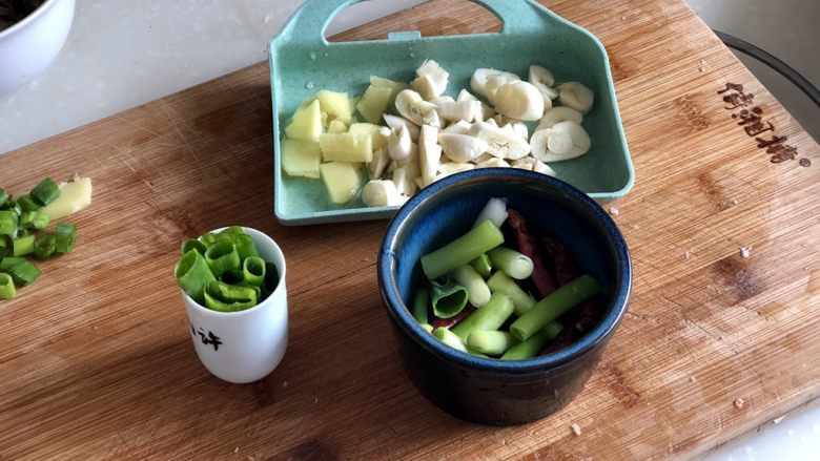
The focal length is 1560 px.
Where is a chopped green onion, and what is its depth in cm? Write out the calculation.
Position in the image: (554, 306)
Endpoints: (512, 333), (594, 279)
Span in the image = sqrt((594 - 512)**2 + (333 - 279)**2) = 98 px
Real span ~ 3.8 cm
Depth = focal length * real span / span in the image = 1560 * 3.8 / 98 = 60.5 cm
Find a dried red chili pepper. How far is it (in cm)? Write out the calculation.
Position in the image: (533, 254)
Endpoints: (511, 209), (551, 292)
Span in the image = sqrt((551 - 511)**2 + (292 - 209)**2) = 92 px
Real span ~ 3.7 cm
Depth = focal length * real span / span in the image = 1560 * 3.7 / 92 = 62.7 cm
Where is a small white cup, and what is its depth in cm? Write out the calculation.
Position in the image: (244, 329)
Endpoints: (221, 378), (279, 248)
Span in the image = sqrt((279 - 221)**2 + (378 - 248)**2) = 142 px
Real span ~ 5.4 cm
Depth = focal length * real span / span in the image = 1560 * 5.4 / 142 = 59.3 cm
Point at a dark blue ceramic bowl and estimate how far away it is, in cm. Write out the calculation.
Position in the image: (500, 376)
Endpoints: (488, 422), (513, 168)
Span in the image = sqrt((513 - 488)**2 + (422 - 168)**2) = 255 px
Real span ~ 9.7 cm
Depth = focal length * real span / span in the image = 1560 * 9.7 / 255 = 59.3 cm
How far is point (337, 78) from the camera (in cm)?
72.4
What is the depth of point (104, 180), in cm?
68.7
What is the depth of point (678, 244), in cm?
66.0
